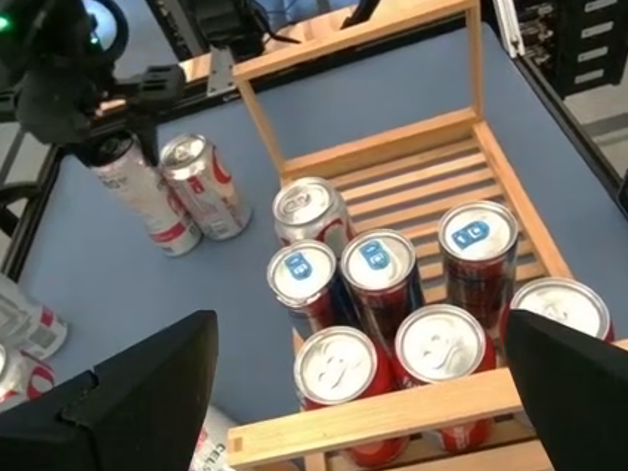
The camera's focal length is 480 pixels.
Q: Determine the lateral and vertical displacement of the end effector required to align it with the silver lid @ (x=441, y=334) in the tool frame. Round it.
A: 0.07 m right, 0.10 m down
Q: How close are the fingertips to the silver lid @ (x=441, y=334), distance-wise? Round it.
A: ~0.20 m
